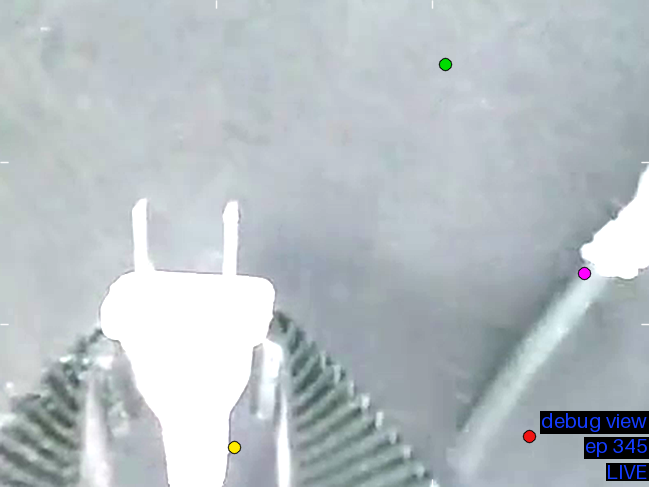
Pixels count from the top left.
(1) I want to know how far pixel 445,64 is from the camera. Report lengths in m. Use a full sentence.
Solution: Pixel 445,64 lies at roughly 0.156 m from the camera.
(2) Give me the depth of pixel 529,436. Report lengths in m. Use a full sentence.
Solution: The range from the camera to pixel 529,436 is 0.191 m.
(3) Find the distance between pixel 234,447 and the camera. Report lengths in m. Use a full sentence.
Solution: From the lens, pixel 234,447 is about 0.176 m away.
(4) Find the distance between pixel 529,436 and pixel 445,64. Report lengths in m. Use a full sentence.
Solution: The 3D distance between pixel 529,436 and pixel 445,64 comes to 0.095 m.
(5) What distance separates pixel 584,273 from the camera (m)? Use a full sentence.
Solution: The camera sees pixel 584,273 at a depth of 0.179 m.
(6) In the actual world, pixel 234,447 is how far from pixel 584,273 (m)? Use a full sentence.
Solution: The estimated distance from pixel 584,273 to pixel 234,447 is 0.091 m.
